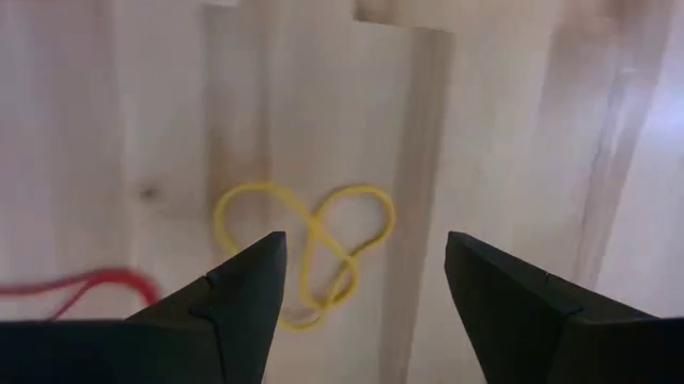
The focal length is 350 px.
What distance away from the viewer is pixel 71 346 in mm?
35

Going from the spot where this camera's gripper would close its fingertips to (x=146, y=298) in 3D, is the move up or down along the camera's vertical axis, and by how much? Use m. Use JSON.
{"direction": "down", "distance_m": 0.027}

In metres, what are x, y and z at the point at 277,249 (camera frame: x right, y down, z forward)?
(-0.017, 0.015, 0.092)

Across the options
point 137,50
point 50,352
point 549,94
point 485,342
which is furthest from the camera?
point 549,94

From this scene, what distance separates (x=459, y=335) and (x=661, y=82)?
15.4 cm

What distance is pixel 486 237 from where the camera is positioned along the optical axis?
16.7 cm

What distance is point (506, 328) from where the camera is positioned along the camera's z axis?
0.080 m

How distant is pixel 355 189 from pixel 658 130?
0.498ft

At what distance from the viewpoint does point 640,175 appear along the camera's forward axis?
172 millimetres

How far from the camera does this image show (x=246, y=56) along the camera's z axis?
132 millimetres

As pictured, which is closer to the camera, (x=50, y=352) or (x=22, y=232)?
(x=50, y=352)

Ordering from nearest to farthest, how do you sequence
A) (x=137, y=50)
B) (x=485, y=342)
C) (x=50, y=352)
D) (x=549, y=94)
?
(x=50, y=352)
(x=485, y=342)
(x=137, y=50)
(x=549, y=94)

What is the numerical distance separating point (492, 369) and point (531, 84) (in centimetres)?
12.2

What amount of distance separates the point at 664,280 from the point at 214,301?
23.9 cm

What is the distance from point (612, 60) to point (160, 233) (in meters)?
0.211

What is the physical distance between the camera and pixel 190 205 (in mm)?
142

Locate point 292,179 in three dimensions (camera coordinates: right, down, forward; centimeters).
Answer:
(-2.0, -0.5, 14.6)

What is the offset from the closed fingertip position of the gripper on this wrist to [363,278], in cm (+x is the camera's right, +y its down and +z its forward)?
(0.0, 2.2, 5.2)

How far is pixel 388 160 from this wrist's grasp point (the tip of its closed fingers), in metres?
0.053

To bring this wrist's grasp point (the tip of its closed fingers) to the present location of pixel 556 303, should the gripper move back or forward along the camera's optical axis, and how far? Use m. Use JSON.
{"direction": "back", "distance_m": 0.044}

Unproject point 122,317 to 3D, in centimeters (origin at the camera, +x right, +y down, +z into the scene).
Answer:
(-9.4, 5.4, 14.8)

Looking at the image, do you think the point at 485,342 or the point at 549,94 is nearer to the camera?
the point at 485,342

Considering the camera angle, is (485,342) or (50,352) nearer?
(50,352)

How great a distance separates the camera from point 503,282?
8.0cm

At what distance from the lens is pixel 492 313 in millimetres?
86

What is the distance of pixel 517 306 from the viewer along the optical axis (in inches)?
2.98

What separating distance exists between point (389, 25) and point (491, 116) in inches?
2.33
